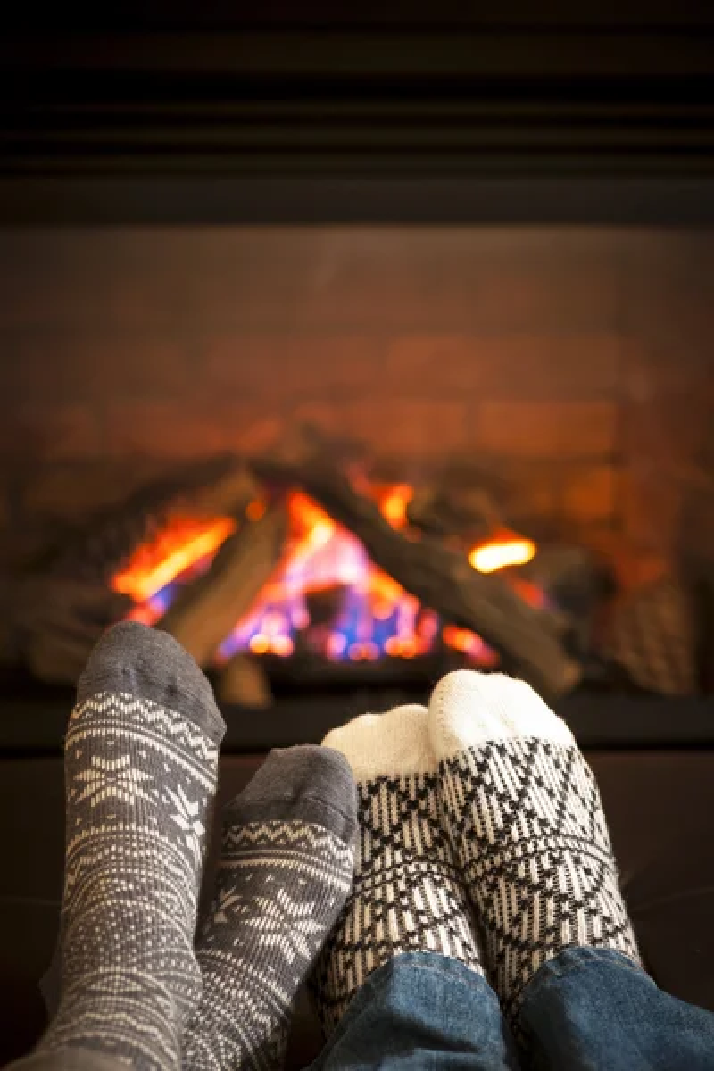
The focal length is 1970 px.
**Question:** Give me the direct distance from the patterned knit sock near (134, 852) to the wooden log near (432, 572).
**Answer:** ~65 centimetres

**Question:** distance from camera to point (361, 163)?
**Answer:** ~183 centimetres

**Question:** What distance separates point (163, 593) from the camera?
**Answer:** ~196 centimetres

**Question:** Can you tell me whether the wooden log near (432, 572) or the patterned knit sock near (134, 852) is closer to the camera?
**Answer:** The patterned knit sock

